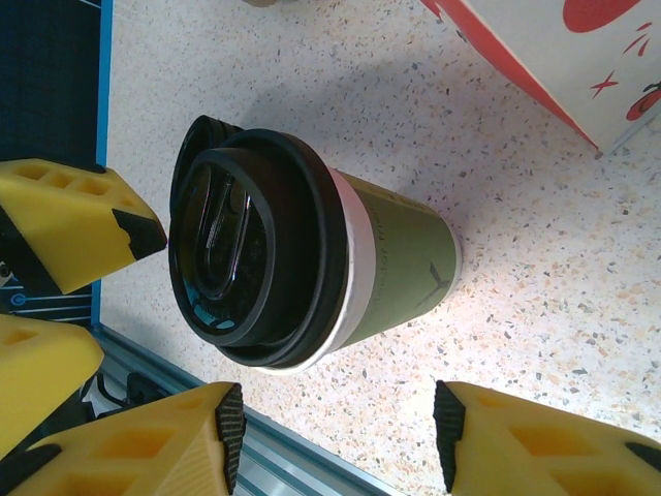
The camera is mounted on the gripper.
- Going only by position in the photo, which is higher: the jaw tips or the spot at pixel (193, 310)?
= the spot at pixel (193, 310)
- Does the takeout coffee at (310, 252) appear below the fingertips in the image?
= no
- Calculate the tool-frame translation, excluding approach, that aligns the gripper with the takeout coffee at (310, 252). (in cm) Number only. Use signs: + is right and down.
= [-0.8, -1.5]
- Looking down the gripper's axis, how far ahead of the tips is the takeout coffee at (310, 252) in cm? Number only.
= 4.7
